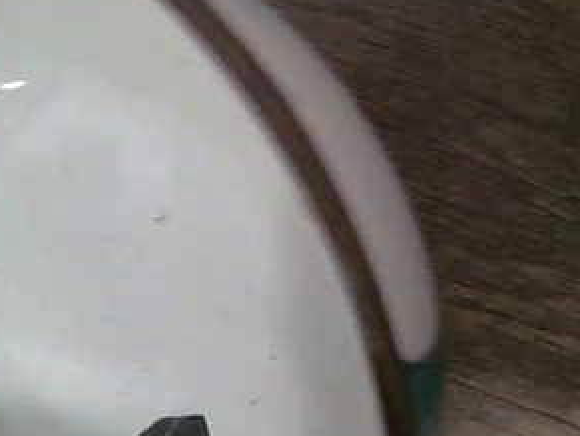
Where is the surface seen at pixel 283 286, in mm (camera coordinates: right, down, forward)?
(-1, 10, 123)

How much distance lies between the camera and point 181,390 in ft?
0.433

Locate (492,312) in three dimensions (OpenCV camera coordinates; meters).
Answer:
(0.031, 0.014, 0.117)

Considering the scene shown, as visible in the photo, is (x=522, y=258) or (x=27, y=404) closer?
(x=522, y=258)

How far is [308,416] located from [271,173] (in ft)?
0.125

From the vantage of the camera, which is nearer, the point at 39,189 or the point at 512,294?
the point at 512,294

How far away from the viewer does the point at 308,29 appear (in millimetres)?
125

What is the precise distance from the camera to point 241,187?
4.84 inches

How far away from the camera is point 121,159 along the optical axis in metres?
0.131

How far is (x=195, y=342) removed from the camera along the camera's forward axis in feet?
0.427

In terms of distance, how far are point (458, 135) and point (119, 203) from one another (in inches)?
2.19

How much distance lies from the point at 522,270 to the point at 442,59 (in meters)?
0.034

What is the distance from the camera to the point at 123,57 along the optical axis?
0.414 feet

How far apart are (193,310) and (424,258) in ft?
0.125

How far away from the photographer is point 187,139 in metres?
0.126

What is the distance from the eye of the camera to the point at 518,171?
0.114 m

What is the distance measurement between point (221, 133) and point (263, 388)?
4.0 centimetres

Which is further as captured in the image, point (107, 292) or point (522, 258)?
point (107, 292)

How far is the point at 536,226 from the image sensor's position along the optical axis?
4.48 inches

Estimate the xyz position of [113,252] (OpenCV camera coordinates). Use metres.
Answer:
(-0.028, 0.005, 0.134)

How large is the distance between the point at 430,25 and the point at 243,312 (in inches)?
2.10
